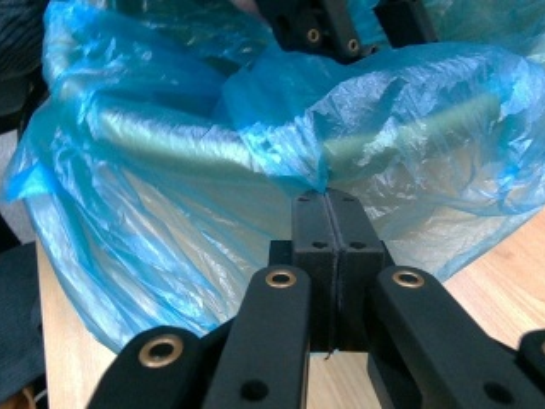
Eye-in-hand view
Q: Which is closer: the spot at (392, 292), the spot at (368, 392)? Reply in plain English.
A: The spot at (392, 292).
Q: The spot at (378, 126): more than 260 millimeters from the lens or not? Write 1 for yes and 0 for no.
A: 0
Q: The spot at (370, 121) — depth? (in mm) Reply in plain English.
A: Approximately 103 millimeters.
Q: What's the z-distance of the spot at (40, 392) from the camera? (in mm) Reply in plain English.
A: 287 millimeters or so.
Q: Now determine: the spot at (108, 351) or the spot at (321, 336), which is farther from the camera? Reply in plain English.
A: The spot at (108, 351) is further.
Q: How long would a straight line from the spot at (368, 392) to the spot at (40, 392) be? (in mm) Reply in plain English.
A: Around 246 millimeters.
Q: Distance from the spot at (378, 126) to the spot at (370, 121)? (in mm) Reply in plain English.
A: Looks like 6 millimeters.
